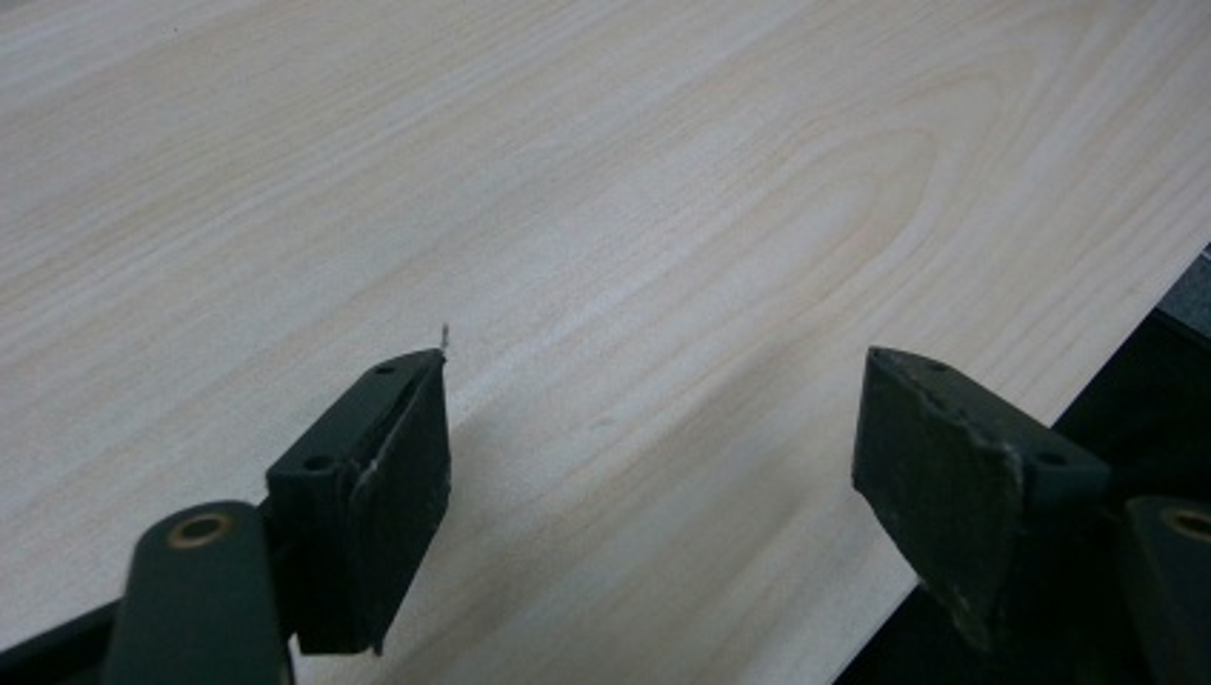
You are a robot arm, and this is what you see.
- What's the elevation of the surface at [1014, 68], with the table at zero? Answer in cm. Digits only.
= 0.0
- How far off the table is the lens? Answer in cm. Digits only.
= 11.3
